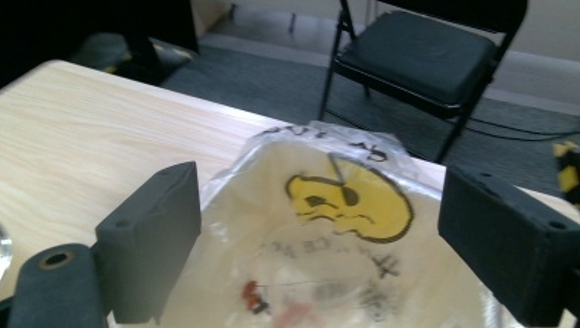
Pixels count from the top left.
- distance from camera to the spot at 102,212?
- about 366mm
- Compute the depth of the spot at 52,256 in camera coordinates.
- about 61mm
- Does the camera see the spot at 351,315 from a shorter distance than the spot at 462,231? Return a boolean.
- false
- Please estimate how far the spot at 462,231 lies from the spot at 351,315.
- about 229mm
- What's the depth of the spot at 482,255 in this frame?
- about 83mm
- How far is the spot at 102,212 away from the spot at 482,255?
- about 389mm
